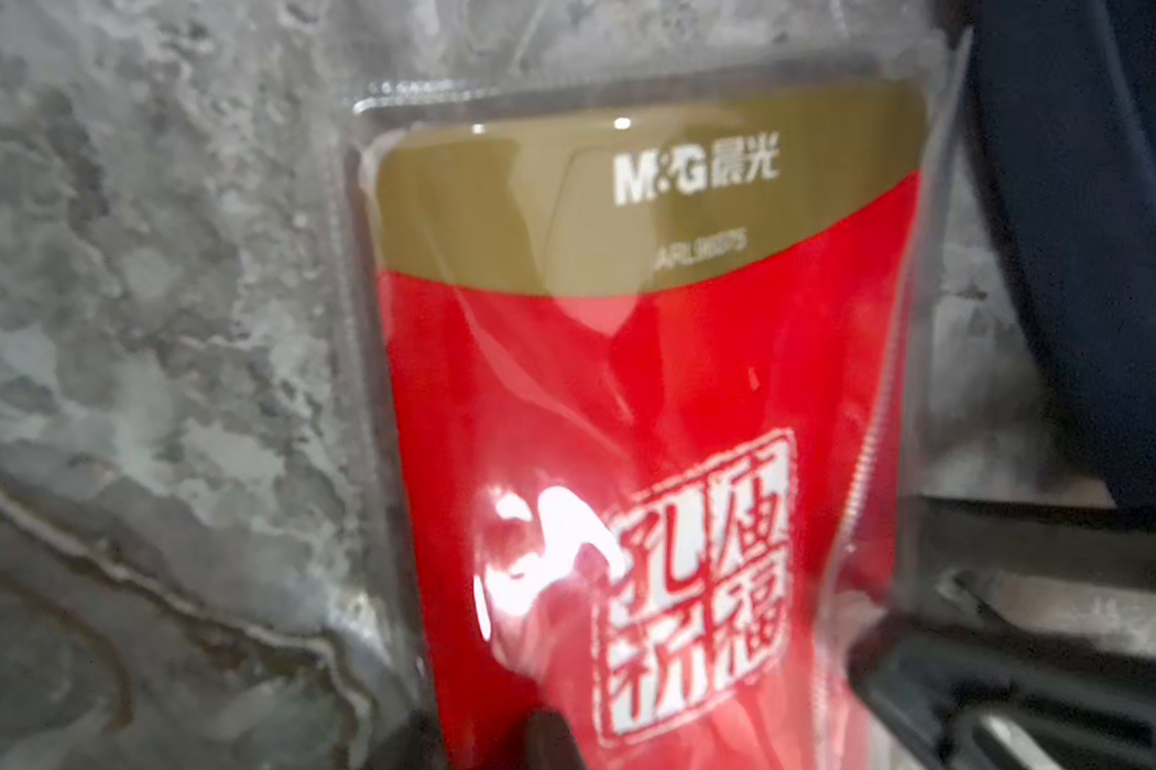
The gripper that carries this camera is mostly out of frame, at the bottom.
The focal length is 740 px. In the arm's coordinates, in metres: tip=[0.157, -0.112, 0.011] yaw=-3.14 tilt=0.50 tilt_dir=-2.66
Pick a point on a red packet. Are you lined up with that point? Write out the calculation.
Red packet: pixel (641, 387)
Spot straight below the gripper: (480, 762)
Gap right in the image ≈ 0.019 m
Gap up in the image ≈ 0.045 m
Image right, in the arm's axes = (cos(yaw), sin(yaw)) = (cos(-3.14), sin(-3.14)) = (-1.000, -0.002)
Image up, in the arm's axes = (-sin(yaw), cos(yaw)) = (0.002, -1.000)
Move = gap right × image right + gap up × image up = 0.019 × (-1.000, -0.002) + 0.045 × (0.002, -1.000) = (-0.019, -0.045) m
New position = tip + move = (0.157, -0.112) + (-0.019, -0.045) = (0.138, -0.157) m
Distance to move = √((-0.019)² + (-0.045)²) = 0.049 m
Lined up (within 0.02 m)? 0.049 ≥ 0.02, so no
